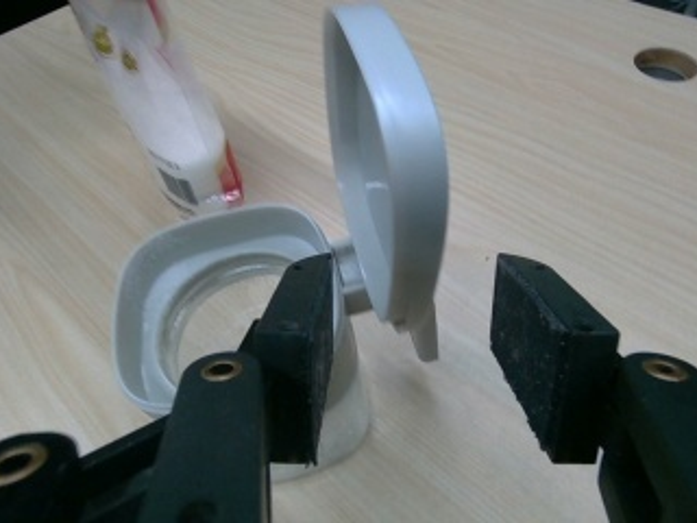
need distance the surface at (364, 443) to the surface at (212, 417)
Answer: About 18.2 cm
How far is the surface at (275, 33) from where the picture was taken?
Answer: About 45.3 cm
Which is at less depth: the surface at (364, 443) or the surface at (510, 131)?
Answer: The surface at (364, 443)
Depth reading at the surface at (480, 201)?
Answer: About 30.6 cm
